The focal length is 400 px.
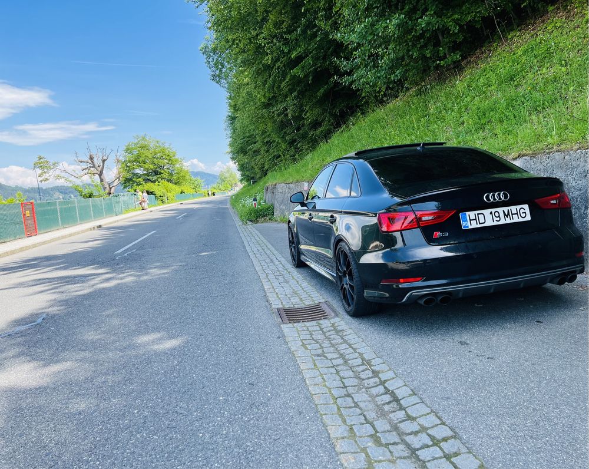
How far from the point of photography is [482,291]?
3.30m

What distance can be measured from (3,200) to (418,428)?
3462 centimetres

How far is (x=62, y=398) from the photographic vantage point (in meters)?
2.87

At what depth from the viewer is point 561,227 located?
342cm

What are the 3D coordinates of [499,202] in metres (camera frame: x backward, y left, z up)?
(-3.29, -1.69, 0.26)

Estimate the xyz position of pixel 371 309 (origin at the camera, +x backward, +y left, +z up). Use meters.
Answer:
(-4.02, -0.78, -0.75)

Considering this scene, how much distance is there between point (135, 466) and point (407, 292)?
7.55 feet

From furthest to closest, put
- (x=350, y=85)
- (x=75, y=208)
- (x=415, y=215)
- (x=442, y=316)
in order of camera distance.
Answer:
1. (x=75, y=208)
2. (x=350, y=85)
3. (x=442, y=316)
4. (x=415, y=215)

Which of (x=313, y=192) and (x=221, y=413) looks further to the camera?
(x=313, y=192)

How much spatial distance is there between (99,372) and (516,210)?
12.1 feet

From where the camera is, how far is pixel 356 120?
16.2m

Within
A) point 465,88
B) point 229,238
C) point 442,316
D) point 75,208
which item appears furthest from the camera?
point 75,208

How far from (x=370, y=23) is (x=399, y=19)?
0.89 meters

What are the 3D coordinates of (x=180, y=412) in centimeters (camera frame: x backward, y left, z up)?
(-258, 74, -115)

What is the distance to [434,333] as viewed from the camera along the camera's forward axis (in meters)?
3.53

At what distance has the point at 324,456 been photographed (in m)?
2.05

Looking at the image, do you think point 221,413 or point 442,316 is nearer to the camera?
point 221,413

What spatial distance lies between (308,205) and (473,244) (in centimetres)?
279

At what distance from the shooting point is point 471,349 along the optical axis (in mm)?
3135

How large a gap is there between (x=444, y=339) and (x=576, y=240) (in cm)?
143

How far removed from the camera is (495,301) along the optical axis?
408 centimetres

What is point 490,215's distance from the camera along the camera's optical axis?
3285 mm

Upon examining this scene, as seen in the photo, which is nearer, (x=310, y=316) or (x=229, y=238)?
(x=310, y=316)
